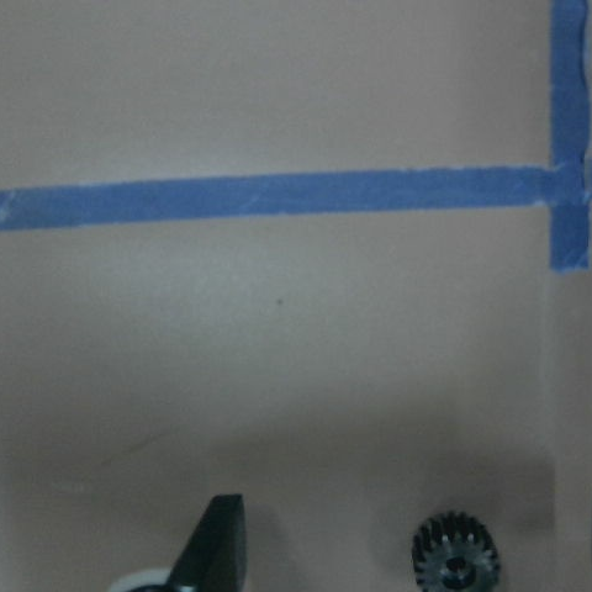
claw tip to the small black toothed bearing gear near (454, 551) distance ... 1.9 centimeters
